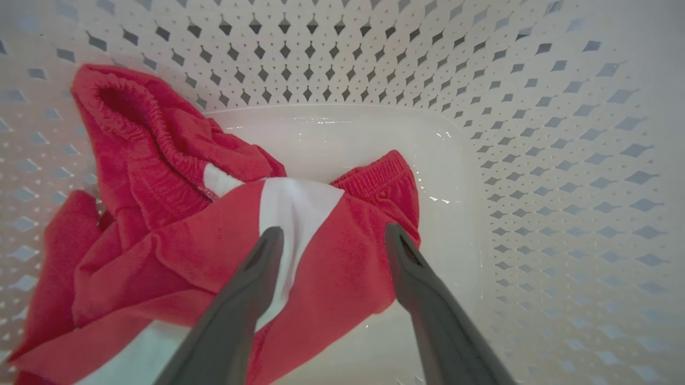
Operator: Is it the case that point [170, 130] is closer to the camera than point [434, 235]? (yes/no)
Robot: yes
Operator: If I drew a straight line from point [214, 197] to point [518, 24], how long would it be?
Robot: Best guess: 16.4 centimetres.
Operator: Compute the depth of point [527, 68] in camera coordinates.
Robot: About 12.0 centimetres.
Operator: the depth at point [594, 241]?
Robot: 11.4 centimetres from the camera.
Operator: Depth estimate for point [214, 197], please.
Robot: 13.8 centimetres from the camera.
Operator: Work out how far point [101, 168] is from the camera's viewpoint.
Robot: That's 13.3 centimetres.
